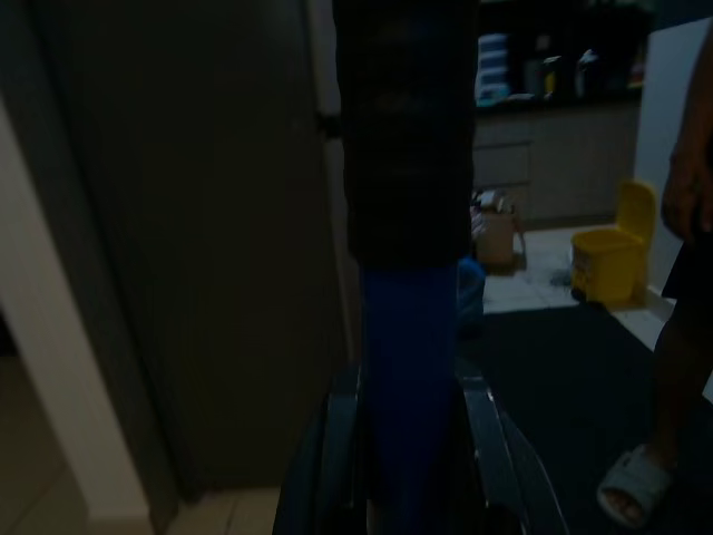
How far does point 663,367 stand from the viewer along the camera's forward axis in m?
1.022

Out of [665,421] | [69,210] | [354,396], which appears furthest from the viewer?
[665,421]

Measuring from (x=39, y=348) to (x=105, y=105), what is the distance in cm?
47.4

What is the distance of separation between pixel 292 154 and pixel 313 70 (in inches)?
6.10

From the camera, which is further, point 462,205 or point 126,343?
point 126,343

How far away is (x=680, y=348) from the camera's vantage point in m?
0.973

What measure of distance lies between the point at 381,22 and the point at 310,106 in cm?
82.4

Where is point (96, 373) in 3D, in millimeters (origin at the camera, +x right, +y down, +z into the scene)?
(-510, 205, 865)

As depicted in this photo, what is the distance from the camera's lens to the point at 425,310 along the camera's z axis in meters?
0.073

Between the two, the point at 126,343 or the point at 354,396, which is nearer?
the point at 354,396

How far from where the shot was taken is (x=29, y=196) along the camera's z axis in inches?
30.45

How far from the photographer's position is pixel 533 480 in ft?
0.232

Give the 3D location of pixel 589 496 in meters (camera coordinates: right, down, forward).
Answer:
(0.521, 0.523, 1.029)

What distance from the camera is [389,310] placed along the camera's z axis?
0.074m

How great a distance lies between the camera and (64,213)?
827mm

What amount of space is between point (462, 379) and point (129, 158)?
920 mm

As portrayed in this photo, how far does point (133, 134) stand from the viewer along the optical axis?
0.842 meters

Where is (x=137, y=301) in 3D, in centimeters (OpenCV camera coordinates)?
(-45.8, 7.0, 92.3)

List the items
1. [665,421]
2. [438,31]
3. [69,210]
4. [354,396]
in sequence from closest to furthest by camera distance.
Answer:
[438,31], [354,396], [69,210], [665,421]

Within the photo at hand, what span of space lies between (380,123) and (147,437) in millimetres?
1107

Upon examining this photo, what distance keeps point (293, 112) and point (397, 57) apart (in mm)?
829

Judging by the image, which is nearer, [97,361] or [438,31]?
[438,31]

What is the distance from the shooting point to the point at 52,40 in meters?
0.809
